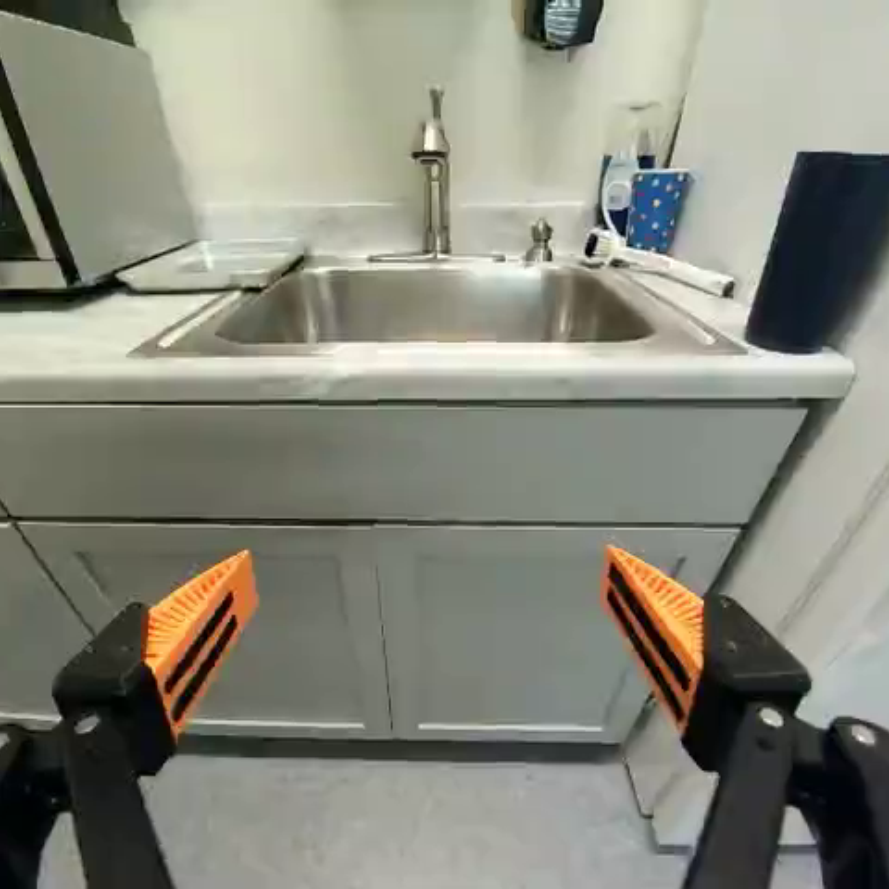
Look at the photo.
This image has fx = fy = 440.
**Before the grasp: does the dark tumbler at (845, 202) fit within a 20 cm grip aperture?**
yes

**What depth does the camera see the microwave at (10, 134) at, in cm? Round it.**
Close to 48 cm.

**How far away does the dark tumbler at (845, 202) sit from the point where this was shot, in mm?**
It's roughly 353 mm from the lens.

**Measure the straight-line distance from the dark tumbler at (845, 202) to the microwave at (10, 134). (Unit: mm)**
I get 840 mm.

